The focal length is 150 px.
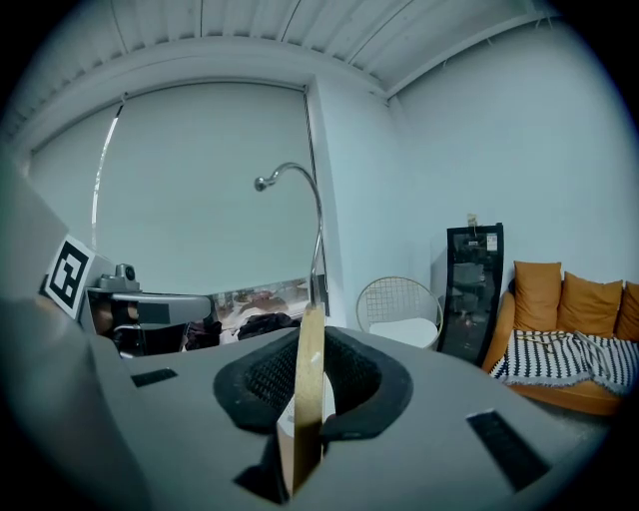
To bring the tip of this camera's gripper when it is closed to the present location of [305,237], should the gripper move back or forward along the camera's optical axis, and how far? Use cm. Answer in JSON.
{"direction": "forward", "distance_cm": 99.5}

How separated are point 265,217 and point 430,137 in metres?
1.714

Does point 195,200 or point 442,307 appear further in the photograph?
point 442,307

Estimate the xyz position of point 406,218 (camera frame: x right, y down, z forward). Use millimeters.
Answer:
(854, -335, 1318)

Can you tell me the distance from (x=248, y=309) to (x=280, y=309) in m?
0.311

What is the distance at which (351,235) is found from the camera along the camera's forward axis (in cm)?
103.1

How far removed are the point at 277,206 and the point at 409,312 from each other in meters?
1.539

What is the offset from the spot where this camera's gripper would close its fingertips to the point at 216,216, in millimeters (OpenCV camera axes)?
(-643, -286, 731)

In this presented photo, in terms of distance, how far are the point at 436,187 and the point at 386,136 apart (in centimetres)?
71.5

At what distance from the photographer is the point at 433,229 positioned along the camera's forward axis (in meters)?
1.256

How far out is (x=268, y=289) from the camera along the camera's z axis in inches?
52.12

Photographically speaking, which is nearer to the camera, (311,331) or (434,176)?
(311,331)

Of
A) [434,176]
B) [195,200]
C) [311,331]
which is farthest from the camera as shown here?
[434,176]

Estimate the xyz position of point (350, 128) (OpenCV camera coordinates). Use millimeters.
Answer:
(272, -1046, 1041)

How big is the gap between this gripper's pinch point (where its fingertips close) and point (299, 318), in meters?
1.167

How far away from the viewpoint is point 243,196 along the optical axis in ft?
2.979

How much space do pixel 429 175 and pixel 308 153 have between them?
1177 mm

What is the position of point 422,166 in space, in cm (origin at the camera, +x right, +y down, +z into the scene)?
(105.1, -87.3, 121.9)

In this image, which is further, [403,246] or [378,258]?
[403,246]

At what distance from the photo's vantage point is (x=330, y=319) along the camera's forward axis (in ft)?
3.903

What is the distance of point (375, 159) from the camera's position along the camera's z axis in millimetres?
1149

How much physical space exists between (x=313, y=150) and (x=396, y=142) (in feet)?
3.189

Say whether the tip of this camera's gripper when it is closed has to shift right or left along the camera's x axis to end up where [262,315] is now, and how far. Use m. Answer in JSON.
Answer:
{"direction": "left", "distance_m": 0.381}

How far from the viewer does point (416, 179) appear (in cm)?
131.1

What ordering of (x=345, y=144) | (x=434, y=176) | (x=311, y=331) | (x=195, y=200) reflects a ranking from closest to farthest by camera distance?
1. (x=311, y=331)
2. (x=195, y=200)
3. (x=345, y=144)
4. (x=434, y=176)

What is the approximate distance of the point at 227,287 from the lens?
2.858ft

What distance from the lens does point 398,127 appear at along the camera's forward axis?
1.305 m
